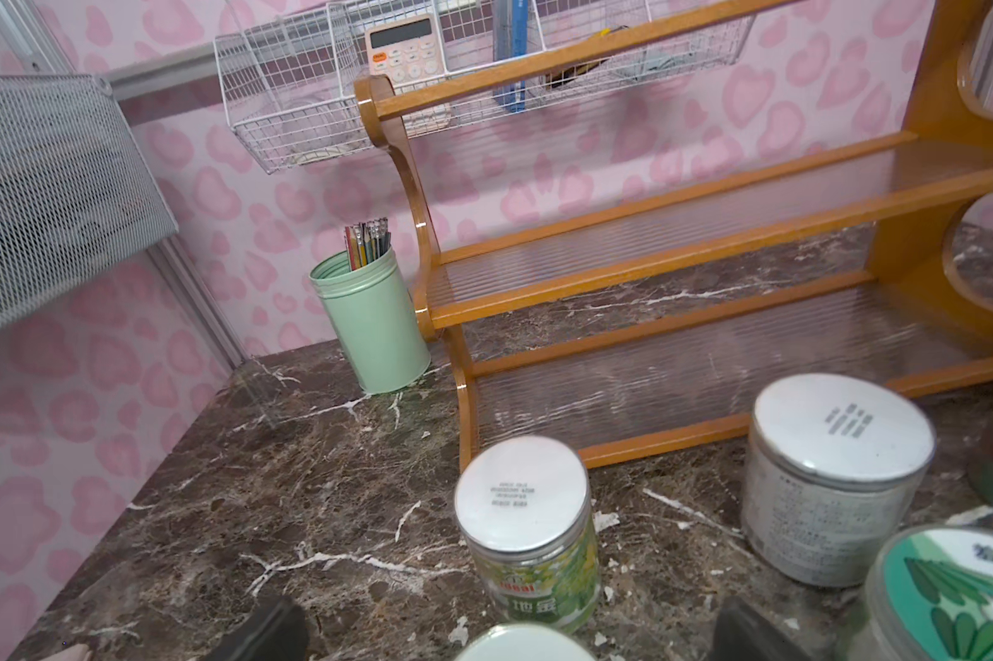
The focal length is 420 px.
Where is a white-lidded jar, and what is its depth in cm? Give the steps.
Pixel: (839, 437)
Opposite edges: (776, 568), (866, 381)
Apparent size = sqrt((866 - 776)^2 + (568 - 381)^2) = 208 px
Physical size ≈ 12.4 cm
Distance = focal length * physical size / apparent size = 420 * 12.4 / 208 = 25.0 cm
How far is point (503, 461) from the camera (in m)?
0.28
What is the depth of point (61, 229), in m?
0.44
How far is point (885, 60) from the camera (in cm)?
58.1
